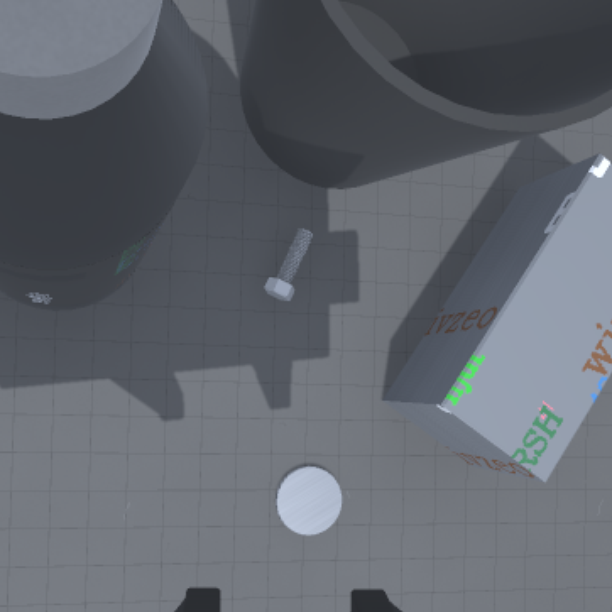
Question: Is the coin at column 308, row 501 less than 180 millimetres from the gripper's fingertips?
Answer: Yes.

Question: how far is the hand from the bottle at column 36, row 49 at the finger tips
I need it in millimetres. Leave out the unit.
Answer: 112

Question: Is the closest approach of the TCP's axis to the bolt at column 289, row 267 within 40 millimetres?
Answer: No.

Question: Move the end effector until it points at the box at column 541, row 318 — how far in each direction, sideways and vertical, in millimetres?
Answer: 74 to the right, then 55 up

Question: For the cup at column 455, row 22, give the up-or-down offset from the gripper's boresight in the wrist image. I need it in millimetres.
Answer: 140 up

